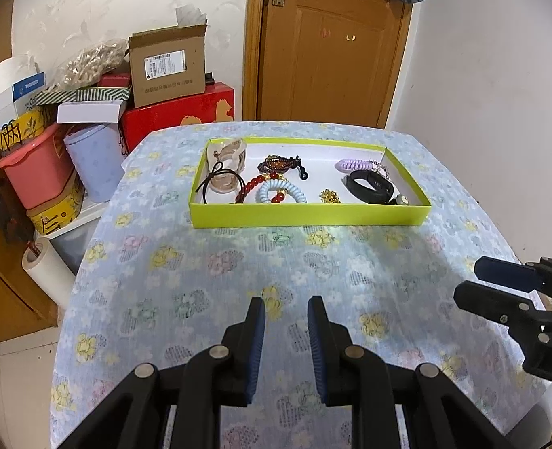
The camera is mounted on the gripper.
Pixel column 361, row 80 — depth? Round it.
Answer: Roughly 109 cm.
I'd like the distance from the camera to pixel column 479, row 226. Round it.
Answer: That's 29 cm.
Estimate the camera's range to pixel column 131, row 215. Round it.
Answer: 26 cm.
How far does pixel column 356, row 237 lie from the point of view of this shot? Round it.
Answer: 26 cm from the camera.
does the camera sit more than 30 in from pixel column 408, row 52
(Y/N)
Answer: Y.
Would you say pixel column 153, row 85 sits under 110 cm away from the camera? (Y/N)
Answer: Y.
